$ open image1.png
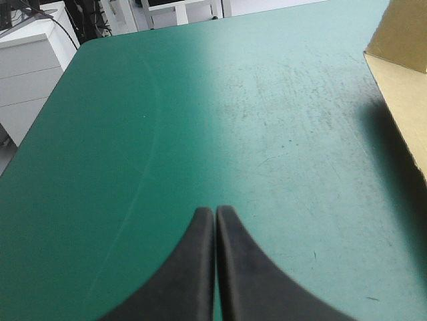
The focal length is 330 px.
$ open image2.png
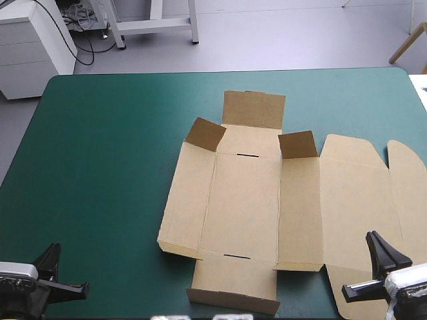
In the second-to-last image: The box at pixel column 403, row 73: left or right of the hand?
right
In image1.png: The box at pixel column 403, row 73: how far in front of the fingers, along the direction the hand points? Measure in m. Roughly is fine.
0.29m
